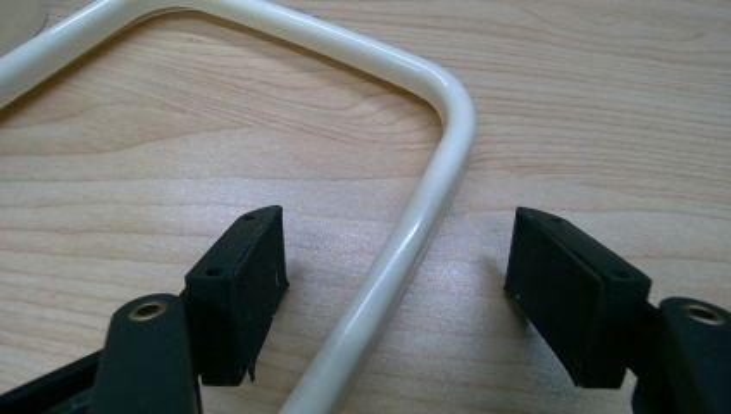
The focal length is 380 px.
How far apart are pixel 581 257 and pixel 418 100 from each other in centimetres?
9.3

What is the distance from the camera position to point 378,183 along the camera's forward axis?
0.124 m

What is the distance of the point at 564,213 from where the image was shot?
4.66 inches

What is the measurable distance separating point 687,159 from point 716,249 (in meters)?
0.034

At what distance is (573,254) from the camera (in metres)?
0.068

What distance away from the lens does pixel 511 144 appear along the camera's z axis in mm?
132

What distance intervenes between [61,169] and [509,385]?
0.154 m

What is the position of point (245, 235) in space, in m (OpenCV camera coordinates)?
(-0.024, 0.006, 0.075)

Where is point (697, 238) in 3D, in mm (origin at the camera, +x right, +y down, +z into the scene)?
(102, 10, 114)

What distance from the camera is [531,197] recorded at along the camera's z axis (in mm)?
121

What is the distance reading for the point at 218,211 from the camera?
0.118 meters

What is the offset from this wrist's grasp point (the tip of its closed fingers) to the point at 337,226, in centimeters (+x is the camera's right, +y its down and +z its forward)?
(-1.7, 0.0, 0.3)

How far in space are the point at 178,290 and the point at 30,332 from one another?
0.126ft

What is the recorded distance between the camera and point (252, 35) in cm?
16.2

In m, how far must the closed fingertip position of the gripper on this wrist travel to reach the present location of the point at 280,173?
0.043

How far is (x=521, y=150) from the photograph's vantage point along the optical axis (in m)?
0.131

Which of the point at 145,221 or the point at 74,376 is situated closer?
the point at 74,376

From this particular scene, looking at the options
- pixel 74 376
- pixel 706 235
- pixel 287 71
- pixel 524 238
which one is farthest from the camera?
pixel 287 71

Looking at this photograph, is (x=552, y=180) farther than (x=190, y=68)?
No

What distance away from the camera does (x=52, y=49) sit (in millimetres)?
140

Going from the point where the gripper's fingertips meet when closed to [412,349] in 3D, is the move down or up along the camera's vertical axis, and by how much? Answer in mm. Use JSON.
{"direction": "down", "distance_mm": 31}

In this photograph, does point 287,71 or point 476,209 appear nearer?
point 476,209

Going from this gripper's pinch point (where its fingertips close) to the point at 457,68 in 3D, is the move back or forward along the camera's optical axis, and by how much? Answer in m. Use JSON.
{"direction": "forward", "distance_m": 0.039}

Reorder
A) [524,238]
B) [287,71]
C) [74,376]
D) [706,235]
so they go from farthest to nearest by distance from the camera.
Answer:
[287,71], [706,235], [524,238], [74,376]

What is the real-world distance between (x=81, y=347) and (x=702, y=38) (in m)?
0.255

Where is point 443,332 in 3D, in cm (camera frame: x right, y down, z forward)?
(2.1, 3.3, 10.0)

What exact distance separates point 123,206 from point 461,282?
10.8cm
